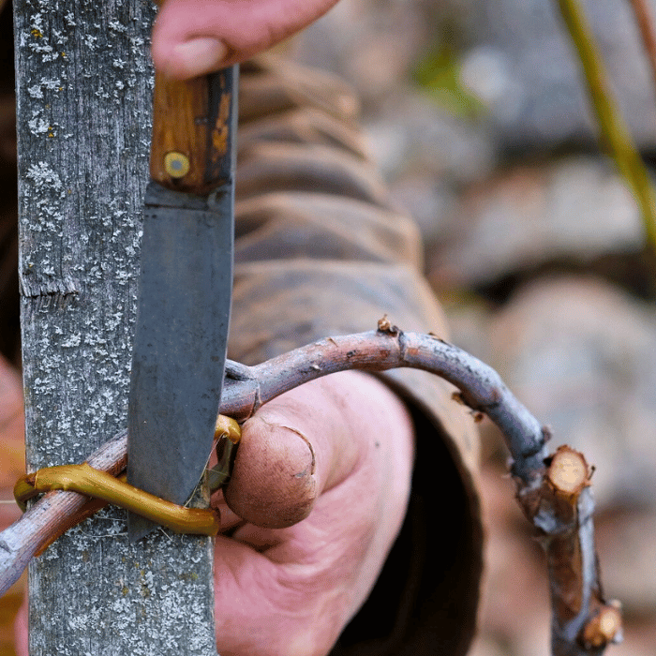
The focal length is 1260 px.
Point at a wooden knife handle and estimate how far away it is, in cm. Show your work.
Pixel: (194, 131)
Opposite edges: (184, 191), (204, 76)
Size in the image = sqrt((204 - 184)^2 + (191 - 76)^2) = 117 px
Physical size: about 2.6 cm
Depth = focal length * physical size / size in the image = 1260 * 2.6 / 117 = 28.0 cm
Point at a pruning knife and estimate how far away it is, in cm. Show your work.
Pixel: (183, 287)
Opposite edges: (145, 534), (201, 77)
Size in the image = sqrt((201 - 145)^2 + (534 - 77)^2) = 460 px
Physical size: about 10.9 cm
Depth = focal length * physical size / size in the image = 1260 * 10.9 / 460 = 29.9 cm
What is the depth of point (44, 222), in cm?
31.5
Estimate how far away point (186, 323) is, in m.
0.30
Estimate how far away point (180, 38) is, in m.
0.27
